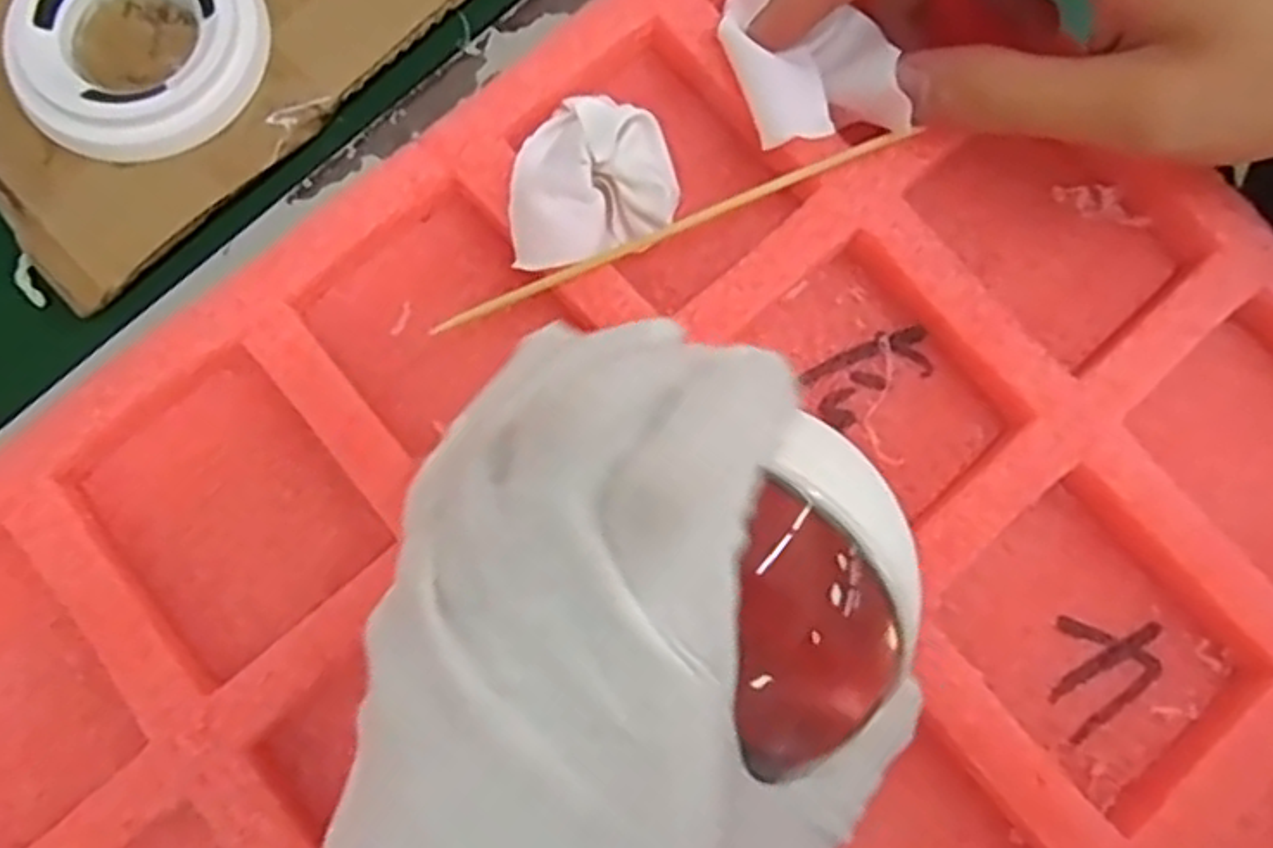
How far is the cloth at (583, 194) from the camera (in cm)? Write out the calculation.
Endpoints: (577, 95), (577, 263)
Actual size ~ 4.3 cm
Size in pixels = 263 - 95 = 168 px
Focal length ~ 970 px
Depth = focal length * actual size / size in pixels = 970 * 4.3 / 168 = 24.8 cm
